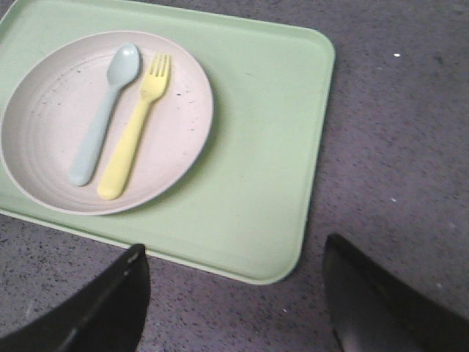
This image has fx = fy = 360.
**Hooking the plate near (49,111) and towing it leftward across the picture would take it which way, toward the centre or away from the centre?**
Away from the centre.

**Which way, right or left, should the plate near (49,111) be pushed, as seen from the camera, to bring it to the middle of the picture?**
Right.

